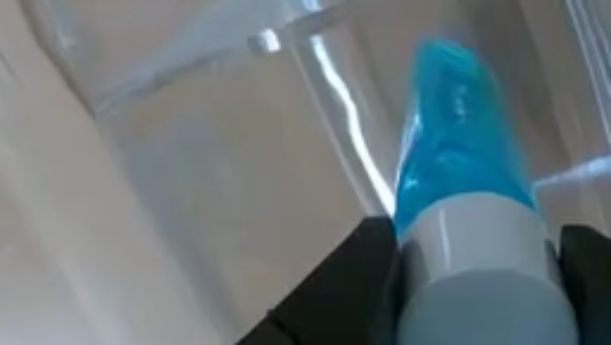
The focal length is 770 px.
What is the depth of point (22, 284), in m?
0.216
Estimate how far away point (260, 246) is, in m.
0.201
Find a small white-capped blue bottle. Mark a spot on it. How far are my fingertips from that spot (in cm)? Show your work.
Where the fingertips would meet: at (477, 256), depth ≈ 11.0 cm
Small white-capped blue bottle: at (486, 320), depth ≈ 8.3 cm
Ahead = object depth - fingertip depth = 8.3 - 11.0 = -2.7 cm
Right of the fingertips ≈ -0.2 cm
Down from the fingertips ≈ 0.2 cm
Straight-line distance = √(ahead² + right² + down²) = √((-2.7)² + (-0.2)² + 0.2²) = 2.7 cm
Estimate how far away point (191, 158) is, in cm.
19.4
